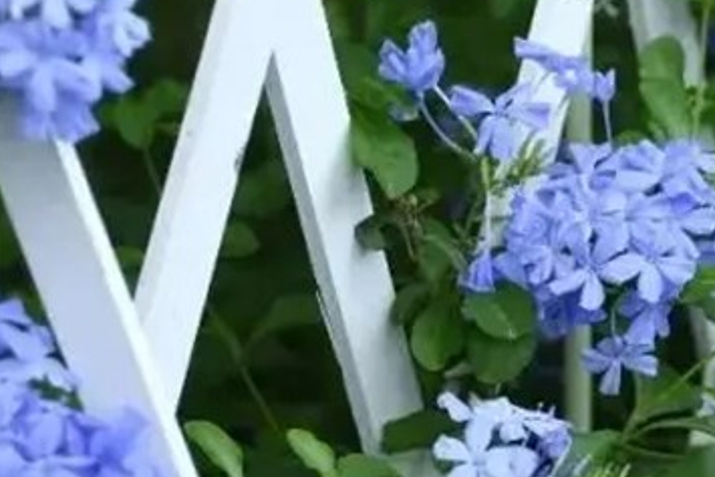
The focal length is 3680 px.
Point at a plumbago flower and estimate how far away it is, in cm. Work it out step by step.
Position in the image: (581, 210)
Edges: (407, 41), (677, 298)
Span in pixels = √((677 - 407)² + (298 - 41)²) = 373 px
Real span ≈ 15.2 cm
Depth = focal length × real span / span in pixels = 3680 × 15.2 / 373 = 150.0 cm
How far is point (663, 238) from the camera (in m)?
1.473
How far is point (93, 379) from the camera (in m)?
1.394
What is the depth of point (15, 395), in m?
1.342
